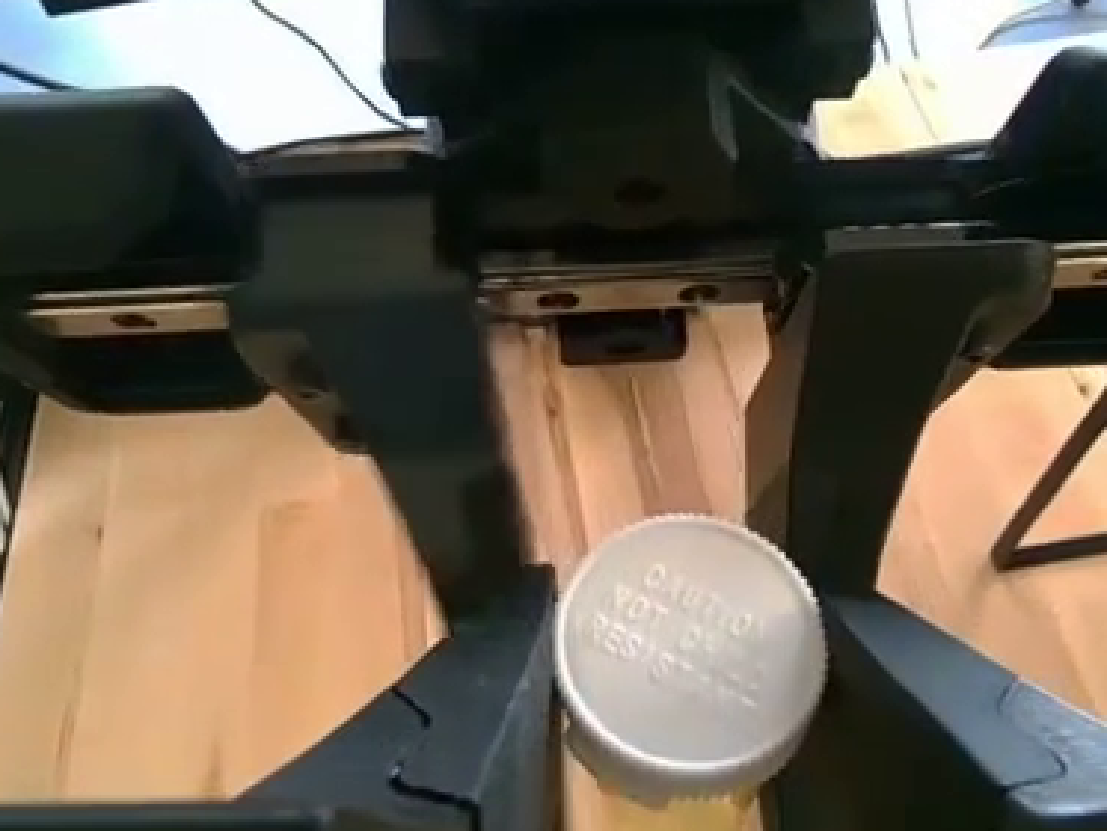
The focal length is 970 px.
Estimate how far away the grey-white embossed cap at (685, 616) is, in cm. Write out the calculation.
Actual span ≈ 2.6 cm
Endpoints: (675, 518), (704, 796)
Span in the image = √((704 - 675)² + (796 - 518)²) = 280 px
Depth = focal length · actual span / span in the image = 970 · 2.6 / 280 = 9.0 cm
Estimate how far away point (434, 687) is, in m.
0.07
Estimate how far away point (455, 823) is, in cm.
5.6
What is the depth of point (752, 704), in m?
0.09
